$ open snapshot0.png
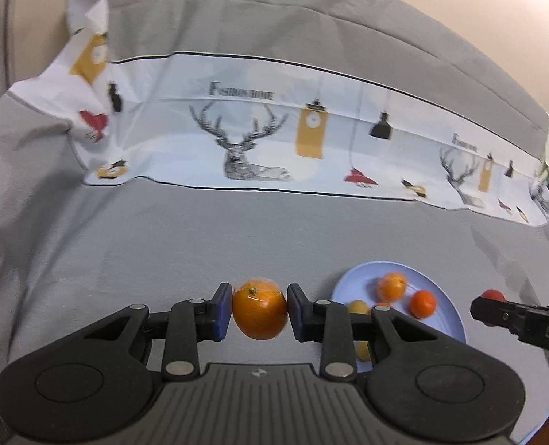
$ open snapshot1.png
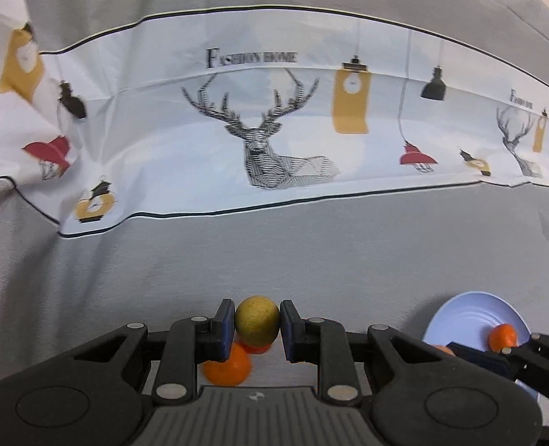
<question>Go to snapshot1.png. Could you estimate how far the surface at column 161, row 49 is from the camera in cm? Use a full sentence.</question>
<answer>The distance from the camera to the surface at column 161, row 49 comes out to 29.6 cm.</answer>
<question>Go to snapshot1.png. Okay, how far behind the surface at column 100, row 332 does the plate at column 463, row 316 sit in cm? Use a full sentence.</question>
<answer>Relative to the surface at column 100, row 332, the plate at column 463, row 316 is further back by 3.9 cm.</answer>
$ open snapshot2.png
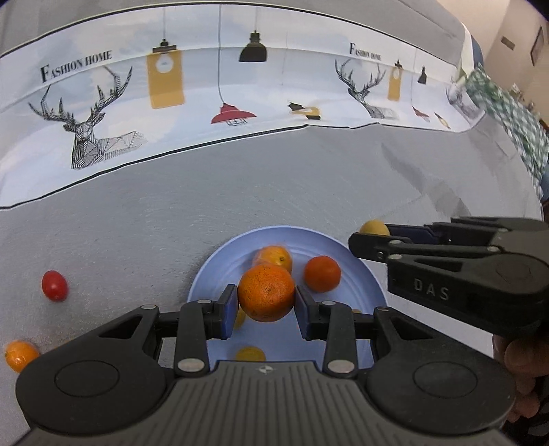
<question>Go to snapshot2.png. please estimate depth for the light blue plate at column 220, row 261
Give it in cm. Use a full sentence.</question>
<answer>Relative to the camera, the light blue plate at column 220, row 261 sits at a depth of 23.7 cm.</answer>
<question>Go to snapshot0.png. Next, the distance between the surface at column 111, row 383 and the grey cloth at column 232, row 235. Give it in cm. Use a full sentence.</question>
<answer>The distance of the surface at column 111, row 383 from the grey cloth at column 232, row 235 is about 31.6 cm.</answer>
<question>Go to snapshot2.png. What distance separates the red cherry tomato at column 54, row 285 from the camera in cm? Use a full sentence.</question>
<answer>The depth at the red cherry tomato at column 54, row 285 is 18.1 cm.</answer>
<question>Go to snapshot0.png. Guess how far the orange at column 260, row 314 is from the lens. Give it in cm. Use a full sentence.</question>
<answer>The camera is separated from the orange at column 260, row 314 by 13.2 cm.</answer>
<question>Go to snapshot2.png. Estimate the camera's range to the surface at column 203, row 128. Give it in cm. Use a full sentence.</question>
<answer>Along the camera's viewing axis, the surface at column 203, row 128 is 37.0 cm out.</answer>
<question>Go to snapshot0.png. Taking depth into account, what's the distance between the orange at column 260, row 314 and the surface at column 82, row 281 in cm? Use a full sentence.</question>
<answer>The 3D distance between the orange at column 260, row 314 and the surface at column 82, row 281 comes to 24.4 cm.</answer>
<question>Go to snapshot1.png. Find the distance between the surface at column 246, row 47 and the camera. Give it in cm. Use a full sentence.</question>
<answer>From where the picture was taken, the surface at column 246, row 47 is about 33.2 cm away.</answer>
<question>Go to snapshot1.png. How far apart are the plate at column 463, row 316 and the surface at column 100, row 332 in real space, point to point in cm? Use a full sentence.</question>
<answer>The straight-line distance between the plate at column 463, row 316 and the surface at column 100, row 332 is 37.3 cm.</answer>
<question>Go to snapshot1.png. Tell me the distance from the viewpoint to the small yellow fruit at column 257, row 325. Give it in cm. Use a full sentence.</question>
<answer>The picture puts the small yellow fruit at column 257, row 325 at a depth of 13.4 cm.</answer>
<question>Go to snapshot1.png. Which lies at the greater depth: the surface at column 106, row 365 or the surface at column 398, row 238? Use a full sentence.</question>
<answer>Between the surface at column 106, row 365 and the surface at column 398, row 238, the one lying at greater depth is the surface at column 398, row 238.</answer>
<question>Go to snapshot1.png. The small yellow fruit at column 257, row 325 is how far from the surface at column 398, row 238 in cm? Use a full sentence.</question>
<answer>A straight line from the surface at column 398, row 238 to the small yellow fruit at column 257, row 325 would be 25.2 cm long.</answer>
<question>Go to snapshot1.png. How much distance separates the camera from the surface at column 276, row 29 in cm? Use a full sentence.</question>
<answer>The depth of the surface at column 276, row 29 is 32.3 cm.</answer>
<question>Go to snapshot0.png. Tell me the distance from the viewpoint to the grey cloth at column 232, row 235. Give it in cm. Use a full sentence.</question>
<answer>The depth of the grey cloth at column 232, row 235 is 36.2 cm.</answer>
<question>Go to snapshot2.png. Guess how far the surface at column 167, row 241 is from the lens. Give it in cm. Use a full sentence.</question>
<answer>Seen from the camera, the surface at column 167, row 241 lies at a depth of 25.7 cm.</answer>
